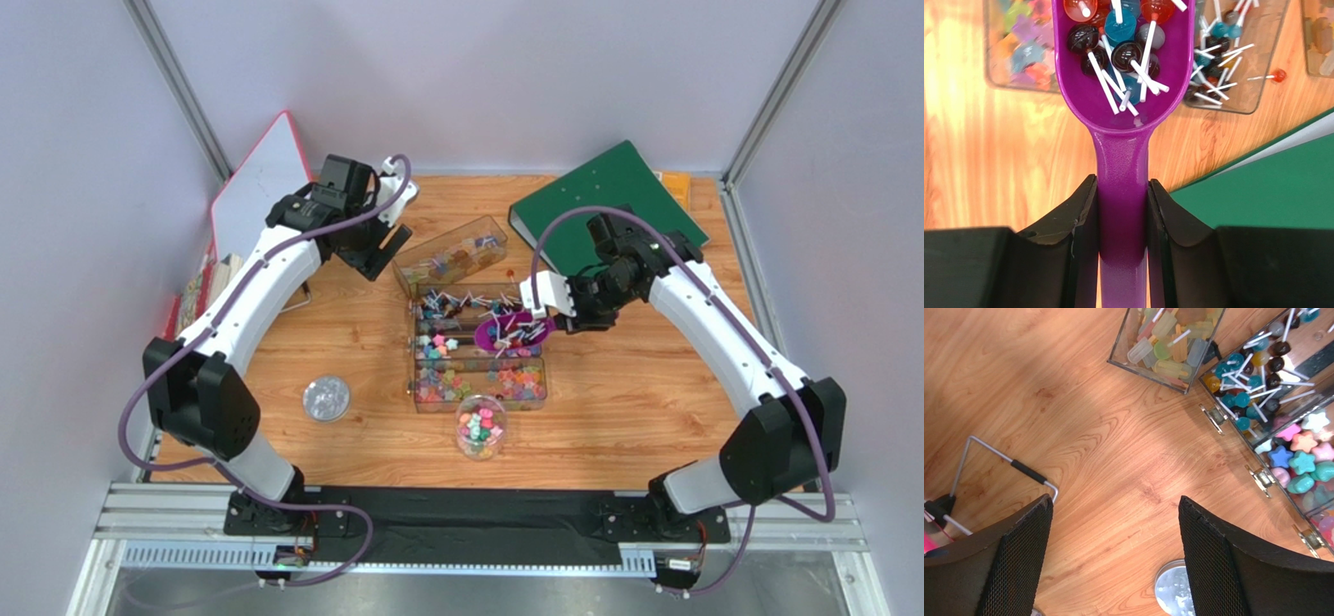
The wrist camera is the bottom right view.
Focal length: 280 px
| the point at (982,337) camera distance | 34.3 cm |
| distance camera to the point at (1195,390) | 30.8 cm |
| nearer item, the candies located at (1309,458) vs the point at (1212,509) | The candies located at (1309,458) |
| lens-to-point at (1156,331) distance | 29.0 cm |
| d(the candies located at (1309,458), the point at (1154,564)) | 22.2 cm |
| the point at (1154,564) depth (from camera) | 37.1 cm |
